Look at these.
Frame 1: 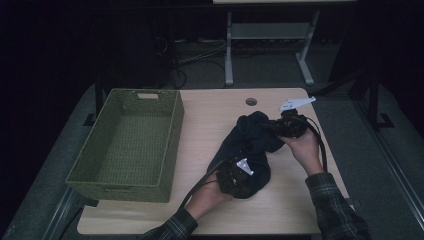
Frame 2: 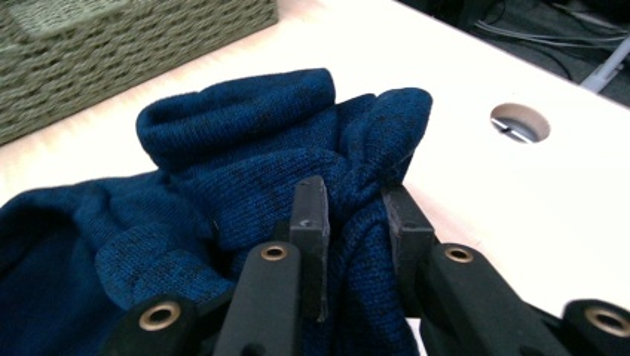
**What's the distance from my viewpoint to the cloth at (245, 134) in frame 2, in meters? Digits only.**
0.142

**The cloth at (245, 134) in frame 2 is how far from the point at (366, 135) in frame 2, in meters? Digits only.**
0.057

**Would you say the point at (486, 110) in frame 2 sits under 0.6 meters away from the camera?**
yes

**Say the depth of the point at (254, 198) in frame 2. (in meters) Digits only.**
0.119

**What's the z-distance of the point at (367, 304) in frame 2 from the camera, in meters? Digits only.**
0.082

